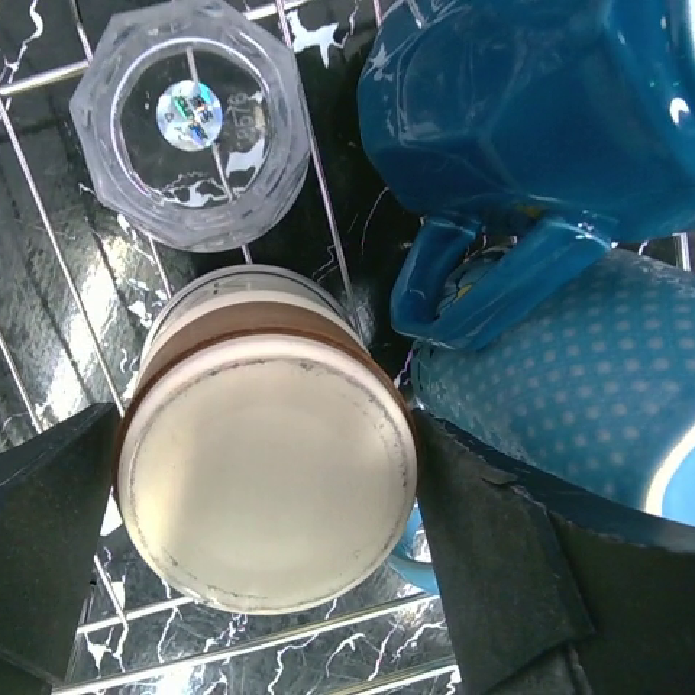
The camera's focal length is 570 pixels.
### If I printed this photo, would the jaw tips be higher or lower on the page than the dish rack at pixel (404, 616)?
higher

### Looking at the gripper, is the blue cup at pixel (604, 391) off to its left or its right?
right

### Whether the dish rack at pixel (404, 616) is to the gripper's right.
yes

